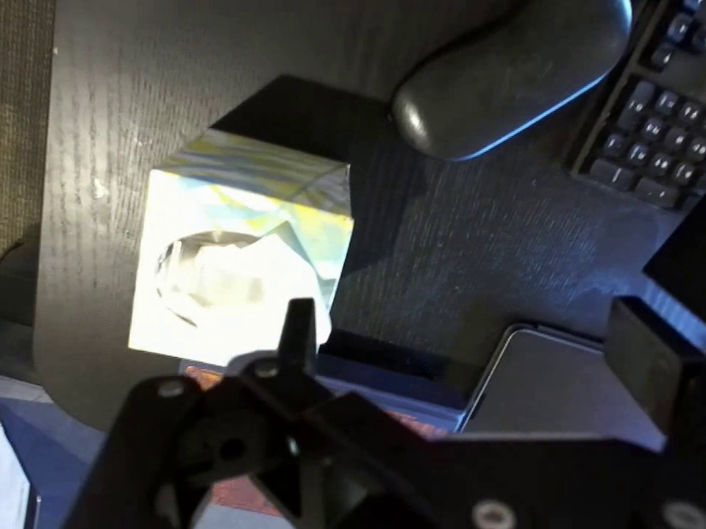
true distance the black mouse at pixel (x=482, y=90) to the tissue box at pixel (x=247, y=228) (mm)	179
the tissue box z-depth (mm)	297
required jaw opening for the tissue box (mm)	111
